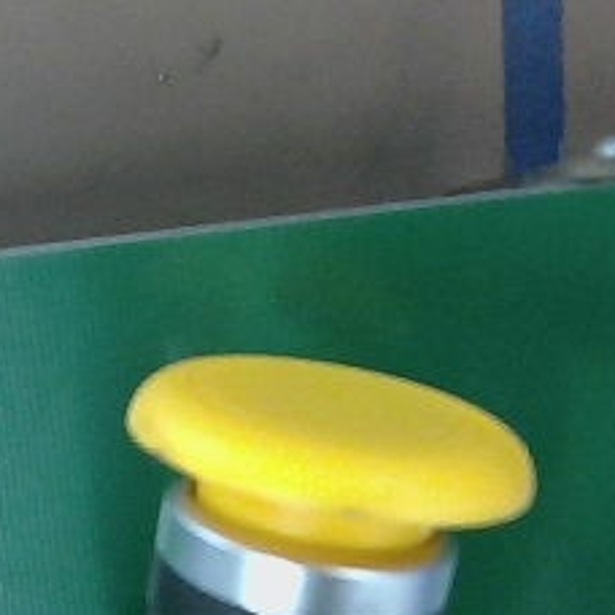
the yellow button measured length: 4.3cm
